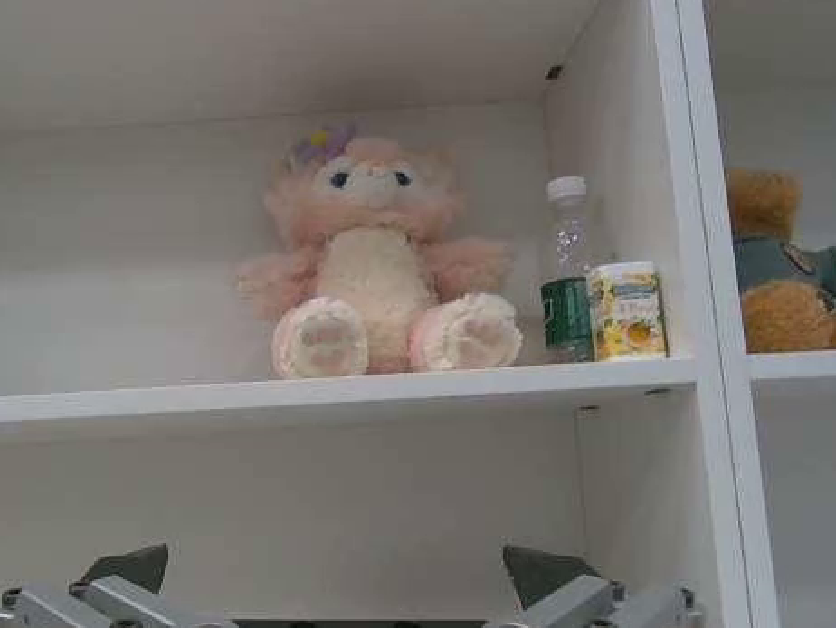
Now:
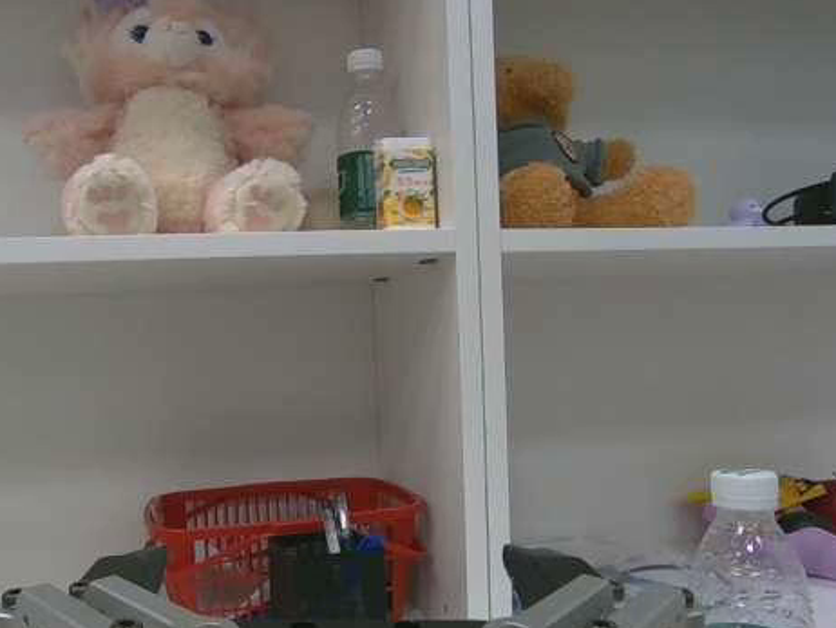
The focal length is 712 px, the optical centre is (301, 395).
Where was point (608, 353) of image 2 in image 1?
out of view
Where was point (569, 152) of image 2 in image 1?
[802, 264]
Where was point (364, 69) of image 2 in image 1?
[567, 197]
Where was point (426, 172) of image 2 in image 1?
[651, 298]
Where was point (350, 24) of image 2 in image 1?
[538, 153]
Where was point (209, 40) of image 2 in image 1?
[406, 181]
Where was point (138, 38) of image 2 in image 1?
[339, 185]
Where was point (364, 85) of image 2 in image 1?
[568, 213]
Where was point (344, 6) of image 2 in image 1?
[532, 137]
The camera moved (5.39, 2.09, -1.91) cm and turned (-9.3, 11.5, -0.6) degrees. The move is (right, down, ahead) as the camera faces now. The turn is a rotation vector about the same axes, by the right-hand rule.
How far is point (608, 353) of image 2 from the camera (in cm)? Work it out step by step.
Same point in image 1: out of view, so can't triangulate
Estimated depth: about 84.2 cm
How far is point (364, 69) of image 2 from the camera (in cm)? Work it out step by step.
Same point in image 1: (567, 197)
Lens distortion: small
Without the rotation = (567, 197) rotated by (9.3, -11.5, 0.6) degrees = (427, 82)
Parallax in x = 427 - 364 = 63 px
Pixels from centre = 427 - 301 = 126 px
Depth = (focal length * move right - pixels from centre * move ahead) / parallax = (712 * 5.39 - 126 * (-1.91)) / 63 = (3837.68 - (-240.66)) / 63 = 4078.34 / 63 = 64.7 cm
